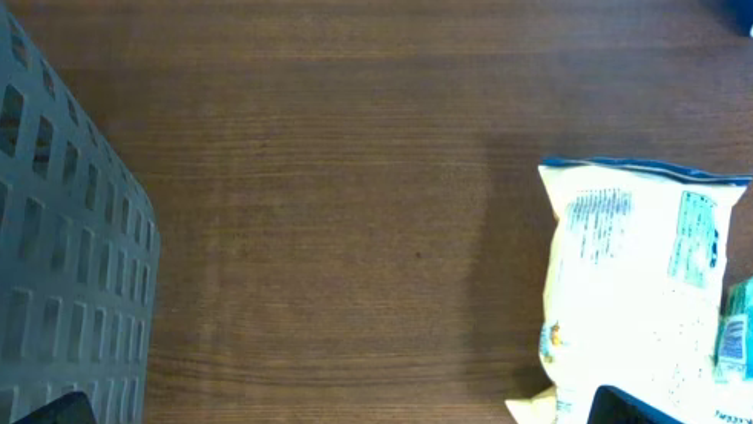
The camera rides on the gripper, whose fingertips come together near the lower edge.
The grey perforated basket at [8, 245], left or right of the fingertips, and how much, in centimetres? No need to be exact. Roughly 12 centimetres to the left.
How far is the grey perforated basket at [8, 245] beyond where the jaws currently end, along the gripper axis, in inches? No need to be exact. I'd say 4 inches.
